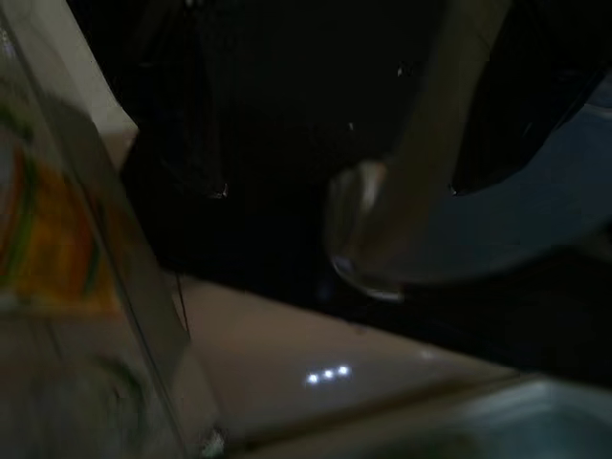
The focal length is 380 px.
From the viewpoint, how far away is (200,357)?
535mm

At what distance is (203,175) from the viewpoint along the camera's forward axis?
96mm

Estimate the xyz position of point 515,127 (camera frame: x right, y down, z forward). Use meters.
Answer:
(0.045, -0.023, 0.081)

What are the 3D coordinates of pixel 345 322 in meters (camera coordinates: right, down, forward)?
(0.057, 0.126, 0.545)

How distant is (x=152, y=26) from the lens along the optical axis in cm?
6.4

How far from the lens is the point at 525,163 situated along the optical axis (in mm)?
88

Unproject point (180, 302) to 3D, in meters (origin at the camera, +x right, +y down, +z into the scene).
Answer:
(-0.181, 0.097, 0.543)

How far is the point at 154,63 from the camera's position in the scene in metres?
0.07

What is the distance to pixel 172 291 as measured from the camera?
545mm

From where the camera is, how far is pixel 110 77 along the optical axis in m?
0.07

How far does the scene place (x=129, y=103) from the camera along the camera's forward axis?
0.07 metres

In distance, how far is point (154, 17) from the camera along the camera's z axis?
0.06m
